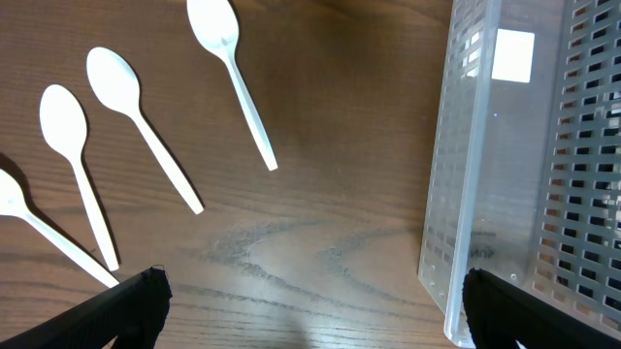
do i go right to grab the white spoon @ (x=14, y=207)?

no

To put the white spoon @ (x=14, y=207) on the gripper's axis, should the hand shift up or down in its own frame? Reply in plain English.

In gripper coordinates, the vertical direction toward the white spoon @ (x=14, y=207) is down.

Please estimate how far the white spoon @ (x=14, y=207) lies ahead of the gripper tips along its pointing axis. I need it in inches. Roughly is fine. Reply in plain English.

The approach-axis offset between the TCP and the white spoon @ (x=14, y=207) is 6 in.

